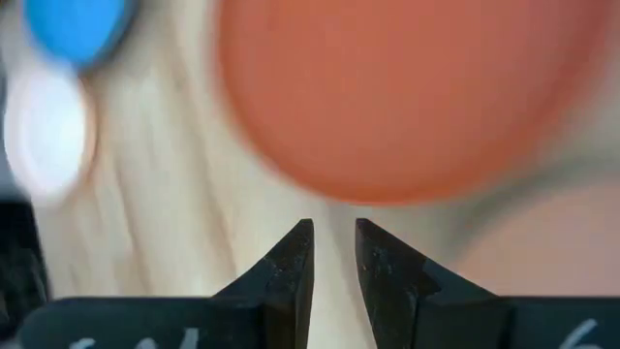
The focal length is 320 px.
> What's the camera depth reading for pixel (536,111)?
162 mm
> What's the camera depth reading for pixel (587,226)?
171 mm
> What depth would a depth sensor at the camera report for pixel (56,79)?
421 mm
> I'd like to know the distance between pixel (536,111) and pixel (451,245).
91 mm
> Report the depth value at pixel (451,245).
200 mm
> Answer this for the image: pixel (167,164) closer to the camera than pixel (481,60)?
no
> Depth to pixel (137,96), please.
371 mm
